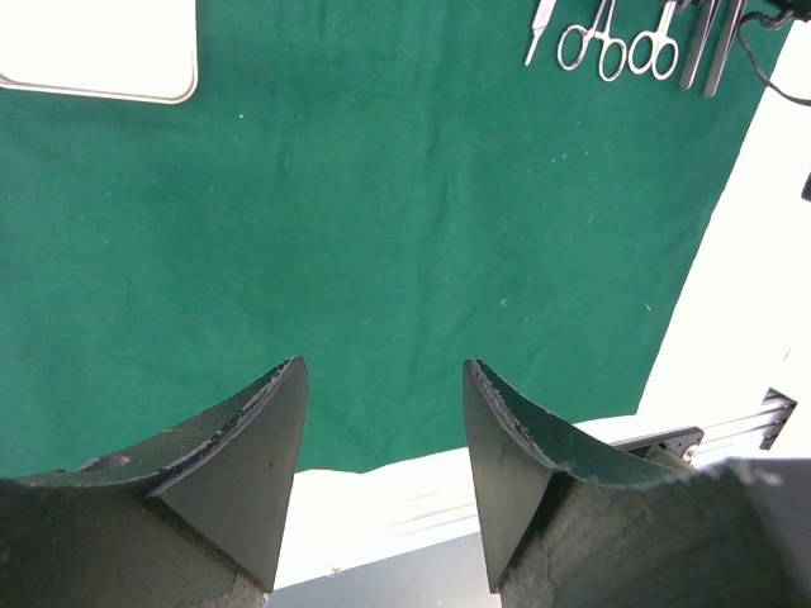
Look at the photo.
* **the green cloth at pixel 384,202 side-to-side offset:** 1.0 cm left
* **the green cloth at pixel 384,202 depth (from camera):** 33.1 cm
